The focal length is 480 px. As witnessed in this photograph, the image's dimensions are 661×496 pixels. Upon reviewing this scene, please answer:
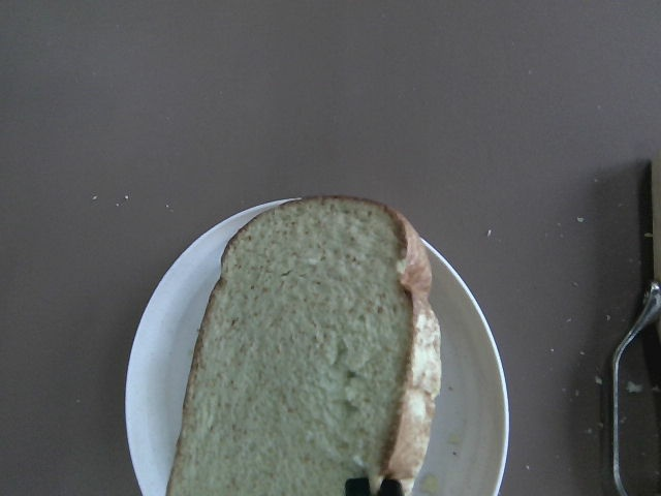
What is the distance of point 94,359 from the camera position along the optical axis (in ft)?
1.018

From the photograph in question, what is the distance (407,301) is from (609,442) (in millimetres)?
132

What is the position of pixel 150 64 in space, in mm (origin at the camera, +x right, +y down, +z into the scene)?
(-127, -127, 334)

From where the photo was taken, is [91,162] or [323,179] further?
[91,162]

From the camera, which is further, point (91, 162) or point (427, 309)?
point (91, 162)

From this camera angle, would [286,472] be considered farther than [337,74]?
No

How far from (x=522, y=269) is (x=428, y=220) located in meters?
0.052

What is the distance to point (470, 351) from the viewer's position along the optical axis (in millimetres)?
230

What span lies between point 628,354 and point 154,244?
0.268m

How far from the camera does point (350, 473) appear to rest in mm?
146

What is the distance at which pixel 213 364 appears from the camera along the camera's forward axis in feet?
0.592

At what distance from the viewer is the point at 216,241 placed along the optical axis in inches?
10.53

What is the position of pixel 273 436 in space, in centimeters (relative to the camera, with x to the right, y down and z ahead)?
(-2.0, 6.4, 16.2)

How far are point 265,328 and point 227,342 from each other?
1.8 cm

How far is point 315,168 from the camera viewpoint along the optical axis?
278 millimetres

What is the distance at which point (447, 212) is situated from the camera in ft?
0.814

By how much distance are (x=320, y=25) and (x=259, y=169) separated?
0.097m

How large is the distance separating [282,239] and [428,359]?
0.222 feet

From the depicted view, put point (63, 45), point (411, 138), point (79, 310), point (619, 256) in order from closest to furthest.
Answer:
1. point (619, 256)
2. point (411, 138)
3. point (79, 310)
4. point (63, 45)

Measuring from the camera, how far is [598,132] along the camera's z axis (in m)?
0.230

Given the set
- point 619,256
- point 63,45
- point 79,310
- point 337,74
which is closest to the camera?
point 619,256

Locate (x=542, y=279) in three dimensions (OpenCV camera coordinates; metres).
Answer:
(0.101, 0.016, 0.228)

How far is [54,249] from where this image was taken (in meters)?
0.337
